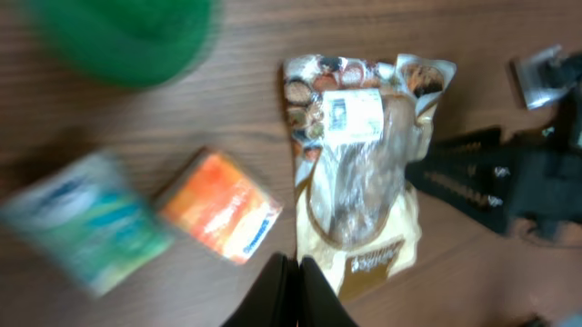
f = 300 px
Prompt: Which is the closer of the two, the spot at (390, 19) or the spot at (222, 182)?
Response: Between the spot at (390, 19) and the spot at (222, 182), the one closer to the camera is the spot at (222, 182).

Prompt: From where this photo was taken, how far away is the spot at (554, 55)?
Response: The camera is separated from the spot at (554, 55) by 19.9 cm.

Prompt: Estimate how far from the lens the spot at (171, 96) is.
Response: Seen from the camera, the spot at (171, 96) lies at a depth of 19.5 cm.

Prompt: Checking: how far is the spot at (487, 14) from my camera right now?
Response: The spot at (487, 14) sits 30.3 cm from the camera.

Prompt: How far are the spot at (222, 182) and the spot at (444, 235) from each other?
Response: Straight-line distance, the spot at (222, 182) to the spot at (444, 235): 28.8 cm.

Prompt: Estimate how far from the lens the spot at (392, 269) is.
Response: The spot at (392, 269) is at a depth of 30.5 cm.

